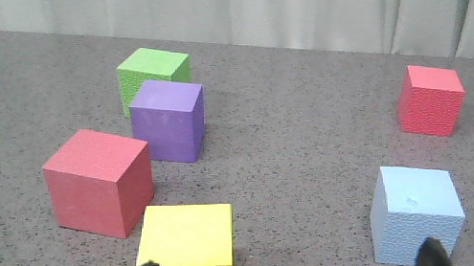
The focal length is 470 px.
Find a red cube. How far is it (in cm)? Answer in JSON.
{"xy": [99, 182], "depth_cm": 36.0}
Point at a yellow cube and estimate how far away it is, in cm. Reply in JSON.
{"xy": [184, 238], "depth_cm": 31.7}
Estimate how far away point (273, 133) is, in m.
0.548
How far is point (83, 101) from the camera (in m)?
0.570
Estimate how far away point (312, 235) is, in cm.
41.8
